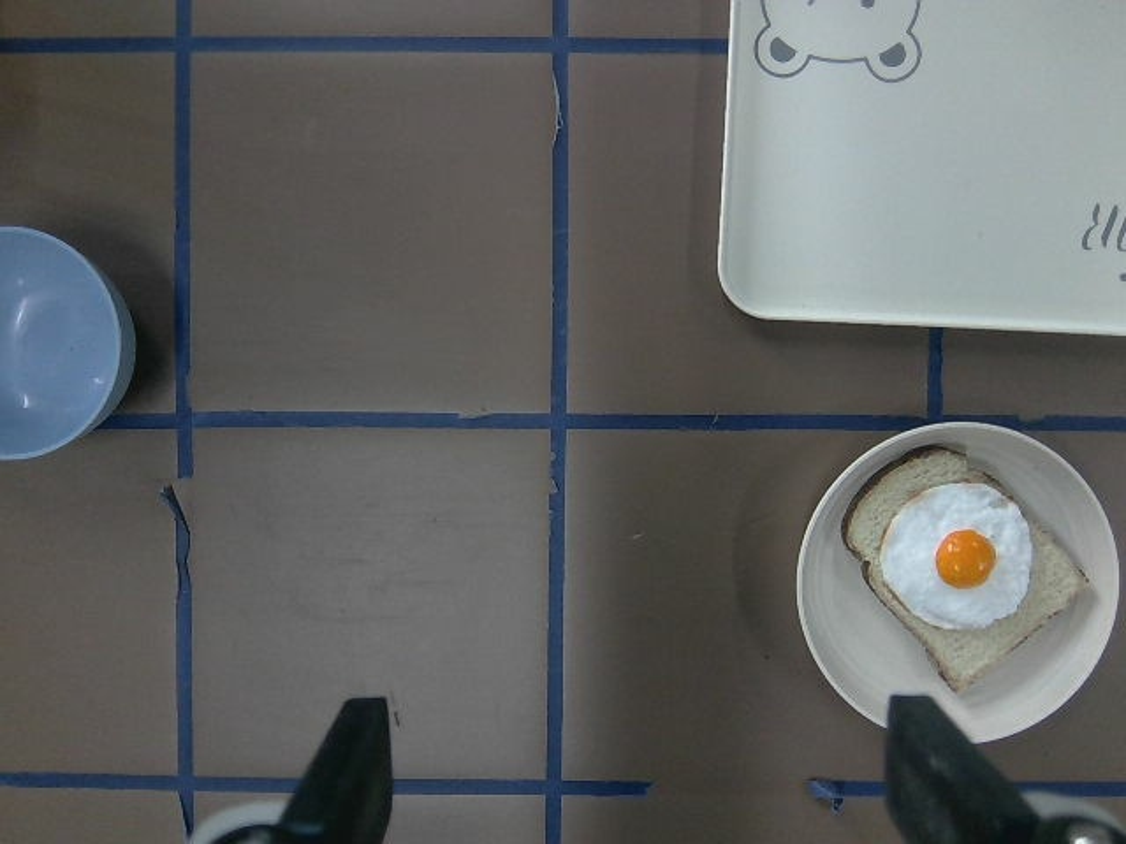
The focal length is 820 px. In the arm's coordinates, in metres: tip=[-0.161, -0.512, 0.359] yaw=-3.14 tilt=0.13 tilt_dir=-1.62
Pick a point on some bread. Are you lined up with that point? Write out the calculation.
Bread: pixel (963, 654)
Where the gripper would land: (589, 522)
Error right in the image ≈ 0.230 m
Error up in the image ≈ -0.085 m
Image right, in the arm's axes = (cos(yaw), sin(yaw)) = (cos(-3.14), sin(-3.14)) = (-1.000, -0.002)
Image up, in the arm's axes = (-sin(yaw), cos(yaw)) = (0.002, -1.000)
Move = error right * image right + error up * image up = 0.230 * (-1.000, -0.002) + (-0.085) * (0.002, -1.000) = (-0.230, 0.085) m
Target = tip + move = (-0.161, -0.512) + (-0.230, 0.085) = (-0.391, -0.427) m
Distance to move = sqrt((-0.230)^2 + 0.085^2) = 0.245 m
Lined up (within 0.02 m)? 0.245 >= 0.02, so no
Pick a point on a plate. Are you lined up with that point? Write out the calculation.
Plate: pixel (866, 651)
Where the gripper would land: (589, 522)
Error right in the image ≈ 0.174 m
Error up in the image ≈ -0.085 m
Image right, in the arm's axes = (cos(yaw), sin(yaw)) = (cos(-3.14), sin(-3.14)) = (-1.000, -0.002)
Image up, in the arm's axes = (-sin(yaw), cos(yaw)) = (0.002, -1.000)
Move = error right * image right + error up * image up = 0.174 * (-1.000, -0.002) + (-0.085) * (0.002, -1.000) = (-0.174, 0.085) m
Target = tip + move = (-0.161, -0.512) + (-0.174, 0.085) = (-0.335, -0.427) m
Distance to move = sqrt((-0.174)^2 + 0.085^2) = 0.194 m
Lined up (within 0.02 m)? 0.194 >= 0.02, so no
